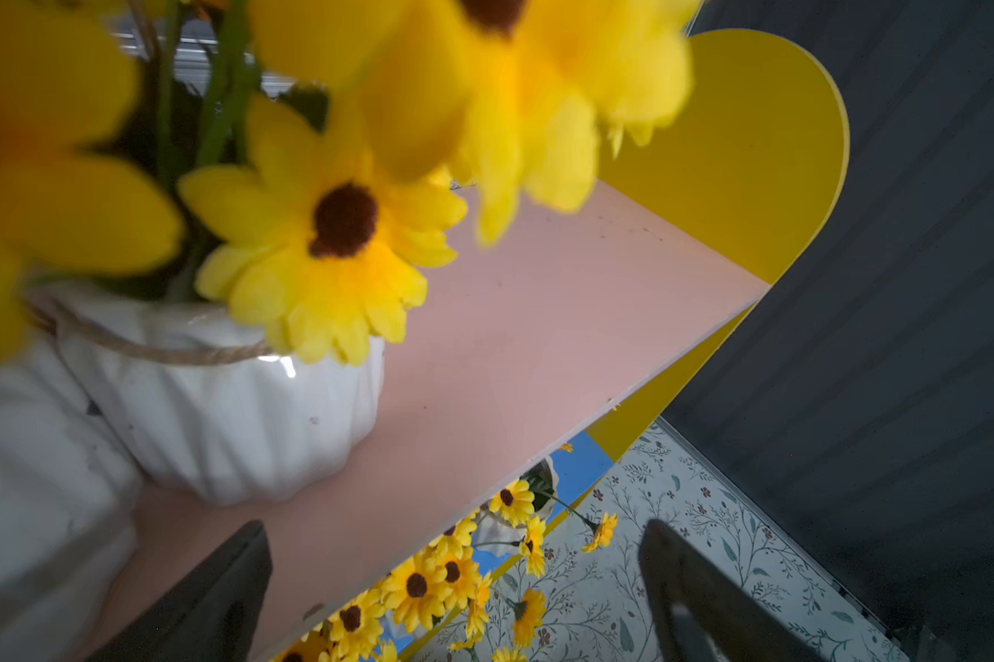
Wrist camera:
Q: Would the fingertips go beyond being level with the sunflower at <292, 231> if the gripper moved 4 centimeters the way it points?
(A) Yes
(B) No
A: (A)
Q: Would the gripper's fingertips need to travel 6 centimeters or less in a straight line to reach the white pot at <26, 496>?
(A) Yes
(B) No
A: (B)
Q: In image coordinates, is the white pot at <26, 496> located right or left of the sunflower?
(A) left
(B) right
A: (A)
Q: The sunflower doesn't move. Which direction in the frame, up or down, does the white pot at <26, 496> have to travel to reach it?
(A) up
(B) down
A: (A)
